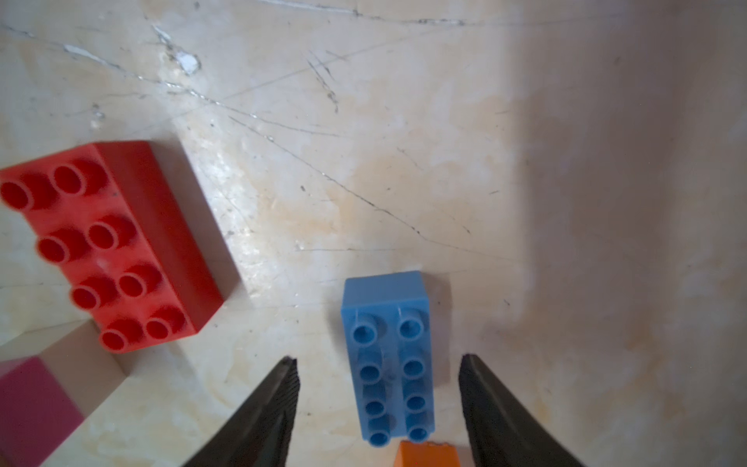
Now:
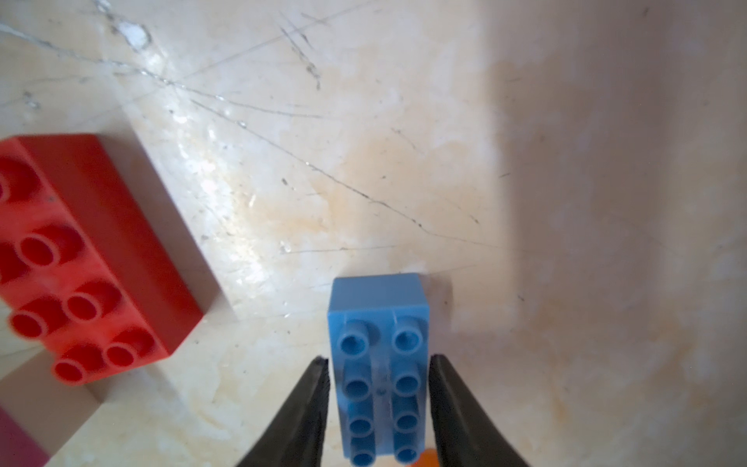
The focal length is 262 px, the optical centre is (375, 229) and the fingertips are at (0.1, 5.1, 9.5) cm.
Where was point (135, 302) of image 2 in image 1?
[172, 285]
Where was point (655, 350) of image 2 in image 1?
[631, 359]
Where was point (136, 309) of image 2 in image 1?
[172, 290]
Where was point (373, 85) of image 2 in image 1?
[383, 111]
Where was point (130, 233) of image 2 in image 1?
[170, 225]
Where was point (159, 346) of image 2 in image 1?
[189, 324]
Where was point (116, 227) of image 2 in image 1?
[160, 220]
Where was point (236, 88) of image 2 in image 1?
[267, 108]
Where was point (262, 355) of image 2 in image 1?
[272, 341]
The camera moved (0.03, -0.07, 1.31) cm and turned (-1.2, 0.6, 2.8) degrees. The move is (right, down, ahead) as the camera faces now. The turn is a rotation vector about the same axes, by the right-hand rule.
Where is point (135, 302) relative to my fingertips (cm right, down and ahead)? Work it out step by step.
Match in image 1: (172, 285)
Lens distortion: small
Without the rotation = (172, 285) rotated by (1.2, -0.6, -2.8) degrees = (171, 290)
Shift in x = 171 - 135 = 36 px
Pixels from centre = 171 - 375 = -204 px
Depth = (focal length · move right - pixels from centre · move ahead) / shift = (262 · 0.03 - (-204) · 1.31) / 36 = (7.86 - (-267.24)) / 36 = 275.1 / 36 = 7.6 cm
Right of the camera = (x - centre x) · depth / focal length = (135 - 375) · 7.6 / 262 = -7.0 cm
Down from the camera = (y - centre y) · depth / focal length = (302 - 229) · 7.6 / 262 = 2.1 cm
Offset = (right, down, depth) - fingertips = (-7.0, 2.1, 7.6) - (0.1, 5.1, 9.5) = (-7.1, -3.0, -1.9) cm
Between the fingers? no
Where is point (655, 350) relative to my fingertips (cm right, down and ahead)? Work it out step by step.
Match in image 1: (631, 359)
Lens distortion: small
Without the rotation = (631, 359) rotated by (1.2, -0.6, -2.8) degrees = (629, 339)
Shift in x = 629 - 655 = -26 px
Pixels from centre = 629 - 375 = 254 px
Depth = (focal length · move right - pixels from centre · move ahead) / shift = (262 · 0.03 - 254 · 1.31) / (-26) = (7.86 - 332.74) / (-26) = -324.88 / (-26) = 12.5 cm
Right of the camera ≈ 13.4 cm
Down from the camera ≈ 5.4 cm
Offset = (right, down, depth) - fingertips = (13.4, 5.4, 12.5) - (0.1, 5.1, 9.5) = (13.3, 0.3, 3.0) cm
Between the fingers? no
